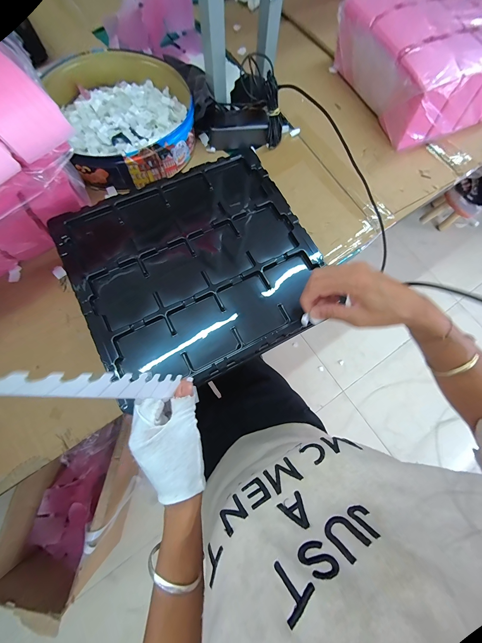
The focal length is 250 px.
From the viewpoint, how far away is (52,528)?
81.1 cm

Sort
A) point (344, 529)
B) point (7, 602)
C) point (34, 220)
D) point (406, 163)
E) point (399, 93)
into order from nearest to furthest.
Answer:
point (344, 529)
point (34, 220)
point (399, 93)
point (406, 163)
point (7, 602)

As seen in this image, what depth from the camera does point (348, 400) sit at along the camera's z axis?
1146mm

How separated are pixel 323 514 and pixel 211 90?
2.304 feet

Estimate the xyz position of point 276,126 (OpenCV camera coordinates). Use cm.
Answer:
(7.6, -41.9, 54.2)

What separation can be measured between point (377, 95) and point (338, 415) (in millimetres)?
1085

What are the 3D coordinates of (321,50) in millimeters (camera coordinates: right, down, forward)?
(206, -697, 651)

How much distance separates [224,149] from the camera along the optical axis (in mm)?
578

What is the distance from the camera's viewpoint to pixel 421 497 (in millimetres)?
216

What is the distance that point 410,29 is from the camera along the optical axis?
1.557 ft

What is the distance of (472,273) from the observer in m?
1.31

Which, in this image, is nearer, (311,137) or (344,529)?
(344,529)

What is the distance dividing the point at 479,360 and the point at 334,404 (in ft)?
2.92

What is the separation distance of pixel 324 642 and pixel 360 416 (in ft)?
3.63

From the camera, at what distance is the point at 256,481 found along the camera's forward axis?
0.944 feet

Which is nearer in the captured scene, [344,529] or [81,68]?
[344,529]

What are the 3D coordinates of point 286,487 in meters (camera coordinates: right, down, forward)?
(0.049, 0.175, 0.267)

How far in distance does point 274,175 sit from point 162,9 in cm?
52.0

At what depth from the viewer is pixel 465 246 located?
52.50 inches

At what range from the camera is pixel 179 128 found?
0.53 metres

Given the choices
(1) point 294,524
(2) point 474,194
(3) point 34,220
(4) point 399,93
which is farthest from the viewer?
(2) point 474,194

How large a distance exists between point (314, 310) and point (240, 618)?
29.8 centimetres

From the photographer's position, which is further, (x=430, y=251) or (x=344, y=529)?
(x=430, y=251)
